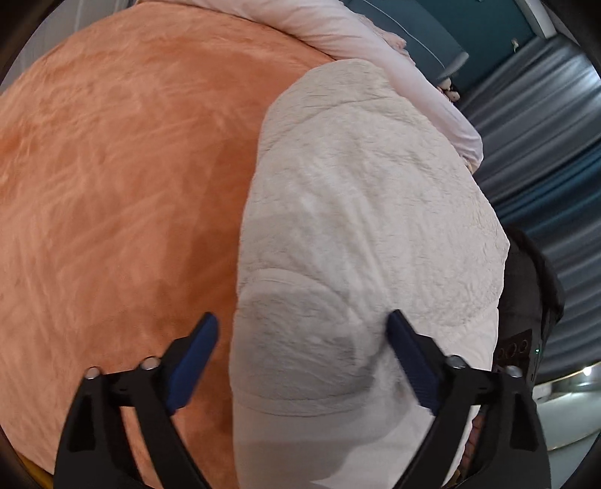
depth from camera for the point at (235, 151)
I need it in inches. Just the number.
9.6

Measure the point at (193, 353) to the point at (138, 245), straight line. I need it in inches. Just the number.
5.1

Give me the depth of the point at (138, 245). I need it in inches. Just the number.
6.2

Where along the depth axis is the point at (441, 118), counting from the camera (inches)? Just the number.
28.4

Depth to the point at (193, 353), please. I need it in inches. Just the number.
3.1

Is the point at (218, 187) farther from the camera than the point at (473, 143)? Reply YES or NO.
NO

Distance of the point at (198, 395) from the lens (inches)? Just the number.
5.6

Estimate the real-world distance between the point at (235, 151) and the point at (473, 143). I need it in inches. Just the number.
48.6

